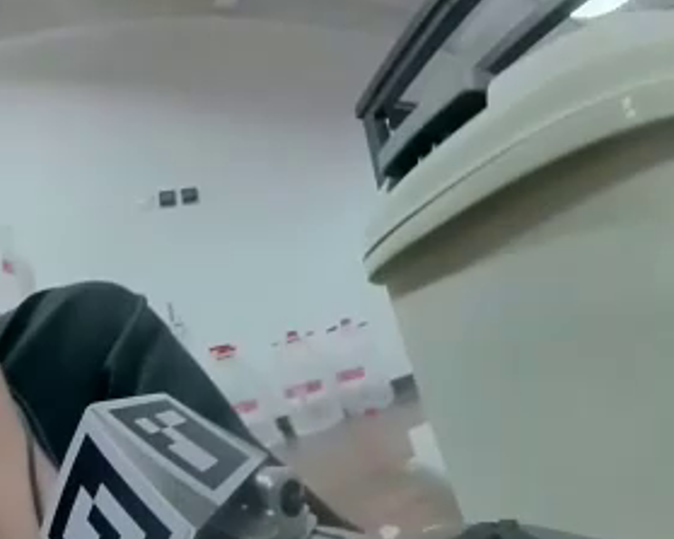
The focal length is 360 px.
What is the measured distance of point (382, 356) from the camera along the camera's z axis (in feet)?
7.962

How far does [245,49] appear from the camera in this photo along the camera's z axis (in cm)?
280.6

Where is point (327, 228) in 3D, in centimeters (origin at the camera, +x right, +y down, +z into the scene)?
(-6.8, -27.5, 260.5)

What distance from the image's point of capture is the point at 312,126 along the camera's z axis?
9.132 feet

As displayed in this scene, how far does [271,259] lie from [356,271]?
54.9 cm

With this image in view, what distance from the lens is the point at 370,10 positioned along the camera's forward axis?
126.77 inches

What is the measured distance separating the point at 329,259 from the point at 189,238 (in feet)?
2.870

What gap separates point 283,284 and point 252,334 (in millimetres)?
364

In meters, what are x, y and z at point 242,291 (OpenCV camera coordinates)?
(-0.571, 0.123, 2.370)

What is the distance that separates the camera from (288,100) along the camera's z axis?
9.156 feet

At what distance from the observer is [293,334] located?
234.2cm

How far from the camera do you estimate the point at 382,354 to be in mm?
2434

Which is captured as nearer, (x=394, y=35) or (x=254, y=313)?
(x=254, y=313)

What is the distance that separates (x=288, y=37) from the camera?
2931mm

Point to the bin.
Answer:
(622, 305)

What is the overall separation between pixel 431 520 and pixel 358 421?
1399 millimetres
